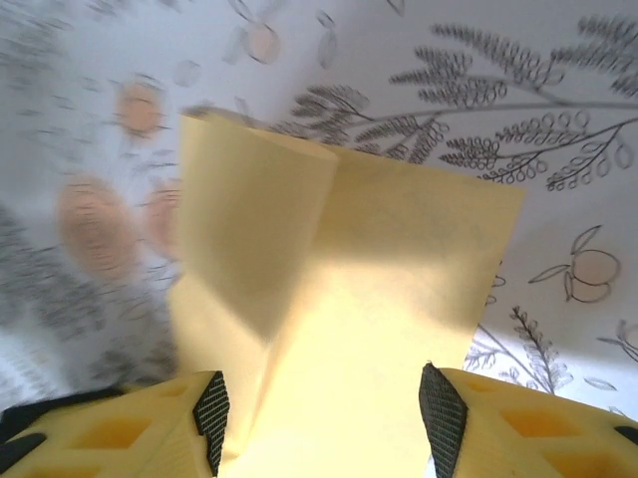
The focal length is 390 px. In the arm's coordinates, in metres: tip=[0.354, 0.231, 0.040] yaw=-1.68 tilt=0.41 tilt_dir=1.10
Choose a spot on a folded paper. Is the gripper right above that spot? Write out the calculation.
Folded paper: pixel (378, 299)
Going straight down, the gripper lands at: (361, 329)
Gap right in the image ≈ 0.006 m
Gap up in the image ≈ 0.011 m
Image right, in the arm's axes = (cos(yaw), sin(yaw)) = (cos(-1.68), sin(-1.68)) = (-0.109, -0.994)
Image up, in the arm's axes = (-sin(yaw), cos(yaw)) = (0.994, -0.109)
Move = gap right · image right + gap up · image up = 0.006 · (-0.109, -0.994) + 0.011 · (0.994, -0.109) = (0.010, -0.007) m
New position = tip + move = (0.354, 0.231) + (0.010, -0.007) = (0.364, 0.224) m
Distance to move = √(0.010² + (-0.007)²) = 0.012 m
Lined up (within 0.02 m)? 0.012 < 0.02, so yes
